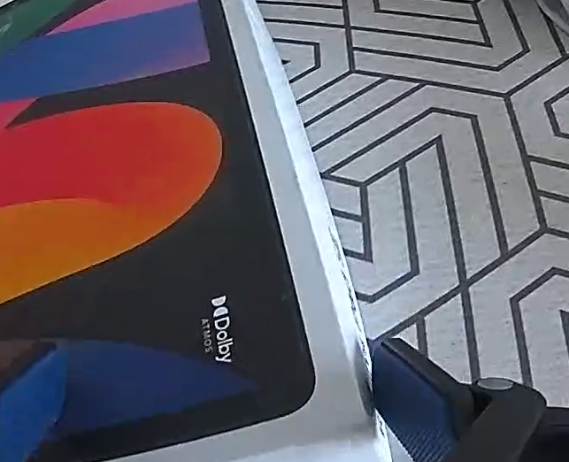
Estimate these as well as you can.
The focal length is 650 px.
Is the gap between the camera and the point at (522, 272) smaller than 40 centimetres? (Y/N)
Y.
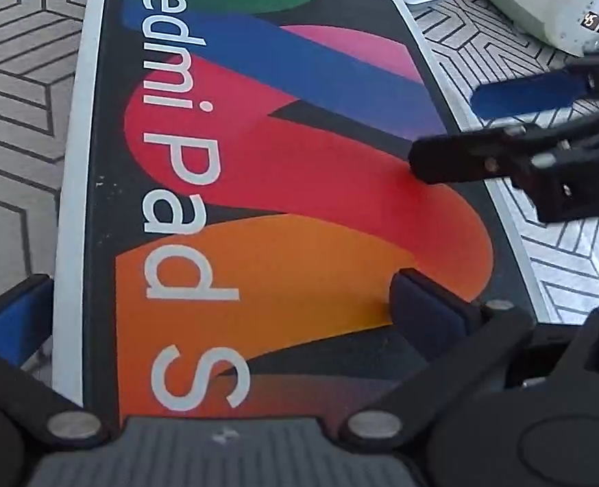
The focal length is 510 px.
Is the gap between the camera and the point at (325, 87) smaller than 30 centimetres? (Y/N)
Y.
